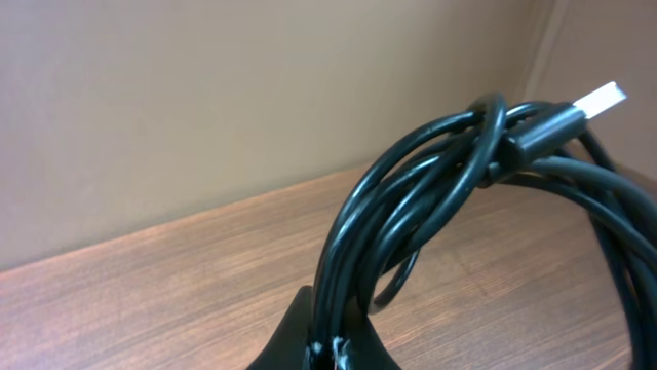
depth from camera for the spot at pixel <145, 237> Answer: 60.4 cm
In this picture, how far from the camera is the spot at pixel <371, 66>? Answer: 64.5 cm
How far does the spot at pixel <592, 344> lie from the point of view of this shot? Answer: 41.8 cm
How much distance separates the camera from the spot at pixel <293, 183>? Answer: 72.2 cm
